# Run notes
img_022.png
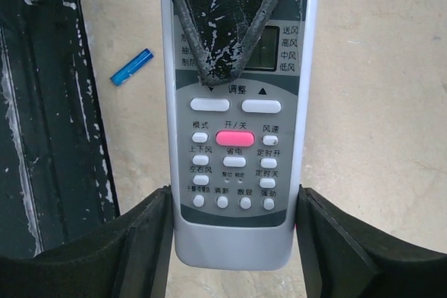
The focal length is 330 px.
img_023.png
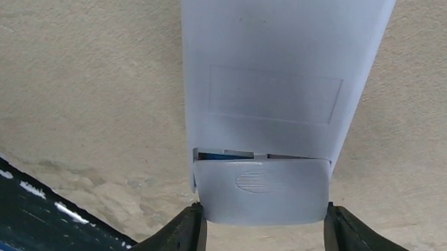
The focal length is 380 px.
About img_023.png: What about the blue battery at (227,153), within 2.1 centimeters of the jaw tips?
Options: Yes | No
No
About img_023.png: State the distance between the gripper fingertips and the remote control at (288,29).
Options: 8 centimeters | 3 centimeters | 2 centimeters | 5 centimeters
8 centimeters
